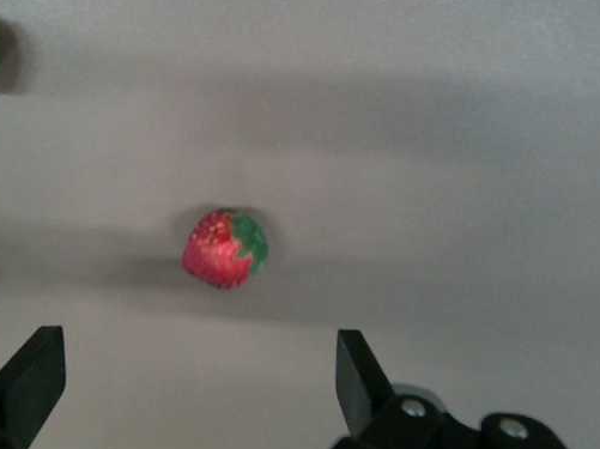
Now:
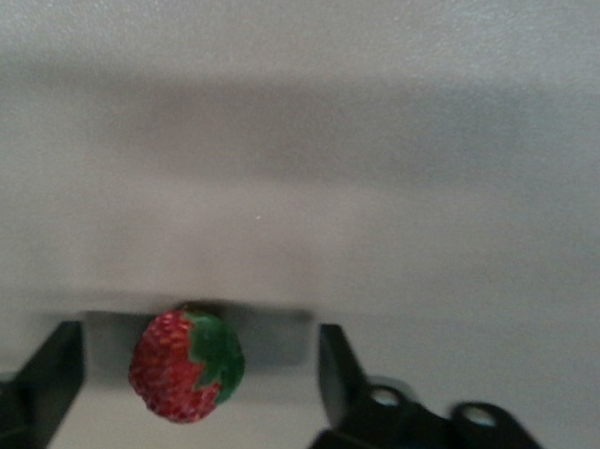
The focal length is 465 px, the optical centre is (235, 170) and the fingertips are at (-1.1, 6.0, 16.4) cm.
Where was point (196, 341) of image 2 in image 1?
[234, 228]
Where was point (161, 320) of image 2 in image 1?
[208, 216]
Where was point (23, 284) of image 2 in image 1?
[105, 198]
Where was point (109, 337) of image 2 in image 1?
[169, 234]
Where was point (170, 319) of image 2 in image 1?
[215, 216]
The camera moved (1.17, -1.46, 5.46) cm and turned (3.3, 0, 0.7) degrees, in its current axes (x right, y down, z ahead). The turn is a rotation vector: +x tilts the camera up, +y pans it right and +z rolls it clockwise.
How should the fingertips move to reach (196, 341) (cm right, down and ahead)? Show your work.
Match in image 1: (234, 228)
Lens distortion: small
Corrected for the turn = (234, 228) rotated by (-3.3, 0, -0.7) degrees = (235, 255)
Shift in y = 255 - 341 = -86 px
Pixels from centre = 255 - 170 = 85 px
Depth = (focal length × move down - pixels from centre × move ahead) / shift = (465 × (-1.46) - 85 × 5.46) / (-86) = (-678.9 - 464.1) / (-86) = -1143 / (-86) = 13.3 cm
Right of the camera = (x - centre x) × depth / focal length = (196 - 235) × 13.3 / 465 = -1.1 cm
Down from the camera = (y - centre y) × depth / focal length = (341 - 170) × 13.3 / 465 = 4.9 cm
From the fingertips = (right, down, depth) - fingertips = (-1.1, 4.9, 13.3) - (-1.1, 6.0, 16.4) = (0.0, -1.1, -3.1) cm
Between the fingers? maybe
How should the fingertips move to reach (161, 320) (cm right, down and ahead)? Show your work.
Match in image 1: (208, 216)
Lens distortion: small
Corrected for the turn = (208, 216) rotated by (-3.3, 0, -0.7) degrees = (209, 244)
Shift in y = 244 - 320 = -76 px
Pixels from centre = 244 - 170 = 74 px
Depth = (focal length × move down - pixels from centre × move ahead) / shift = (465 × (-1.46) - 74 × 5.46) / (-76) = (-678.9 - 404.04) / (-76) = -1082.94 / (-76) = 14.2 cm
Right of the camera = (x - centre x) × depth / focal length = (161 - 235) × 14.2 / 465 = -2.3 cm
Down from the camera = (y - centre y) × depth / focal length = (320 - 170) × 14.2 / 465 = 4.6 cm
From the fingertips = (right, down, depth) - fingertips = (-2.3, 4.6, 14.2) - (-1.1, 6.0, 16.4) = (-1.2, -1.4, -2.2) cm
Between the fingers? maybe
